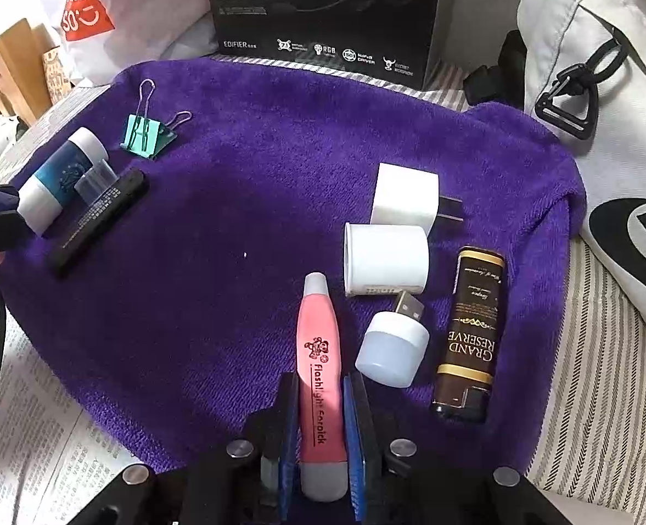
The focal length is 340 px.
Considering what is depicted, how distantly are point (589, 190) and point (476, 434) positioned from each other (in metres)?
0.137

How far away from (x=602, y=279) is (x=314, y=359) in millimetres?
177

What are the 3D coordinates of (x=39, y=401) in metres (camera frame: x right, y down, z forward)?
(-0.153, 0.069, 0.121)

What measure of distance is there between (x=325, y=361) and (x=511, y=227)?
4.50 inches

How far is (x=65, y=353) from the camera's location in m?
0.100

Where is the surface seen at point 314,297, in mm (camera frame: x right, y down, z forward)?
(-3, 14, 134)

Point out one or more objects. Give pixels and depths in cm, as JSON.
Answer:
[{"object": "pink flashlight earpick", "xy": [319, 341], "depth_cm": 12.3}, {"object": "USB lamp", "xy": [393, 347], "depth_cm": 11.1}, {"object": "brown lighter", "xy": [469, 330], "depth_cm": 12.4}, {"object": "white charger", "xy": [404, 194], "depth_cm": 14.2}, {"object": "white cylinder", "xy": [384, 259], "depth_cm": 12.4}, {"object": "towel", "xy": [231, 198], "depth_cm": 17.6}]

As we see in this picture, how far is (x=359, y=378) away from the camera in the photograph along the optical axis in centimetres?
11.0

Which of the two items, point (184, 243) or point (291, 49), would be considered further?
point (291, 49)

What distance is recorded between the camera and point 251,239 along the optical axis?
0.162 metres

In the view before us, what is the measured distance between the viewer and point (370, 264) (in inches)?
4.90

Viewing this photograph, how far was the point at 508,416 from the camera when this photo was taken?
0.095 meters

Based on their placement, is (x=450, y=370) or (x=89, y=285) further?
(x=89, y=285)

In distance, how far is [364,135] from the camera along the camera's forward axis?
0.626 feet

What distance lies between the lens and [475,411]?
0.107 metres

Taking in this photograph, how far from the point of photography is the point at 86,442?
113 mm

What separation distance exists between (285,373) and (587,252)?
0.620 feet

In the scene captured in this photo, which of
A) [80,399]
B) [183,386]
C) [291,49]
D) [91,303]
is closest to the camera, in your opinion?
[80,399]
